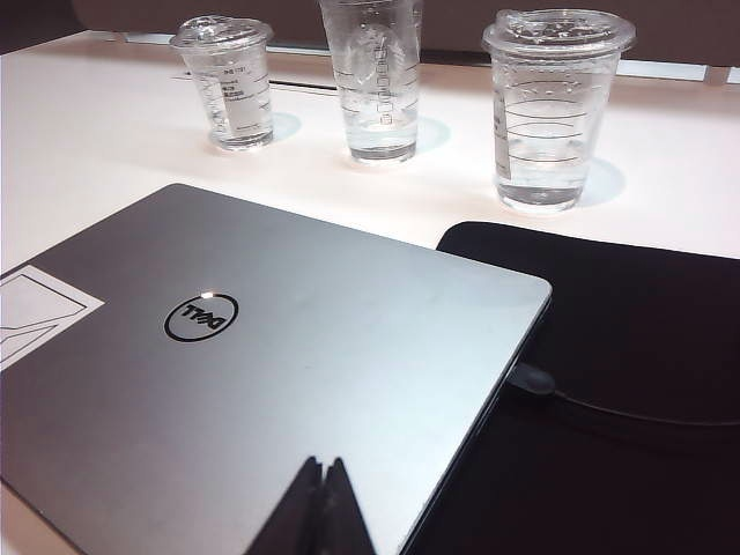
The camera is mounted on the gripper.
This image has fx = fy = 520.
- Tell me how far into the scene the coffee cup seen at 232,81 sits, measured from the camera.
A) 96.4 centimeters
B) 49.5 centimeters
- B
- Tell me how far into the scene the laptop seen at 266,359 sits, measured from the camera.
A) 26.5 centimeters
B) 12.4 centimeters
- A
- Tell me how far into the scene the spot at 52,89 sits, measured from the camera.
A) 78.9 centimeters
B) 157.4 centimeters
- A
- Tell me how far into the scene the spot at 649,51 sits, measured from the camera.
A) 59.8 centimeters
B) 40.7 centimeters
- A
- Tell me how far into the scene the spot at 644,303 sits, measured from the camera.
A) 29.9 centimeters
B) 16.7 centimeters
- A
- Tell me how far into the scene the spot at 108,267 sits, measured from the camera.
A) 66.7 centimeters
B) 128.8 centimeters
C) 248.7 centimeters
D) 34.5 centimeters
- D
